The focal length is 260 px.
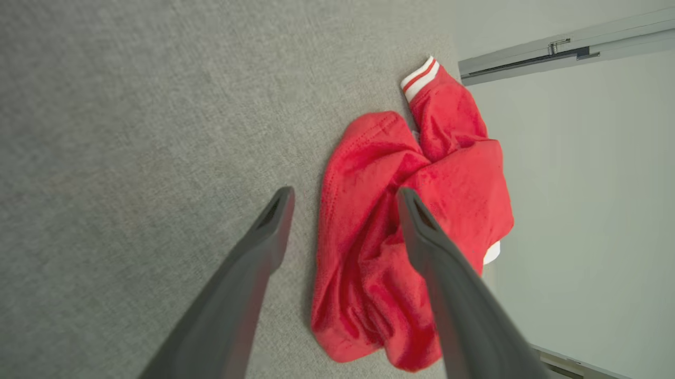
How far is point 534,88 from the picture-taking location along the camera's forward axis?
50.4cm

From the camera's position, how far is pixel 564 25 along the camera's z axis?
0.424m

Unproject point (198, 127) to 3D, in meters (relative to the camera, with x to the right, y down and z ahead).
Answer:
(-0.052, -0.021, 0.095)

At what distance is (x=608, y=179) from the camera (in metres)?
0.497

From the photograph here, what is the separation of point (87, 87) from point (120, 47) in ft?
0.056

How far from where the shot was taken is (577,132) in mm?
495

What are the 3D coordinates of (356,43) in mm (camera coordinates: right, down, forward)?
(11, -78, 144)

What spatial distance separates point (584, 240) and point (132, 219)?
2.703 ft

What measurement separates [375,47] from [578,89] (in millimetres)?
533

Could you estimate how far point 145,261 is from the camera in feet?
0.288

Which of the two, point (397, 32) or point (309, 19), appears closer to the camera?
point (309, 19)

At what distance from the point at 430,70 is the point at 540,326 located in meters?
1.003

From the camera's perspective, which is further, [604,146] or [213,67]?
[604,146]

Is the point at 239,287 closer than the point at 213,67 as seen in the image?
Yes

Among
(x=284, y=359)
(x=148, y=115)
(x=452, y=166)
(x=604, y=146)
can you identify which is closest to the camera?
(x=148, y=115)

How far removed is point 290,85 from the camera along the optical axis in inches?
4.65

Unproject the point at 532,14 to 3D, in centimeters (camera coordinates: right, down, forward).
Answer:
(35.1, -30.2, 44.4)

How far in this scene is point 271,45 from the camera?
4.44 inches

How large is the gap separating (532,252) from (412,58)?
743 mm

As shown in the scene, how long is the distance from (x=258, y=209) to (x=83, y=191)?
0.186 feet

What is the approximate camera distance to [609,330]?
641 mm

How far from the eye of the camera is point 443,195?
16.0 centimetres

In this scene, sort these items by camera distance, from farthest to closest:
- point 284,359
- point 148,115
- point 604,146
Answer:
1. point 604,146
2. point 284,359
3. point 148,115
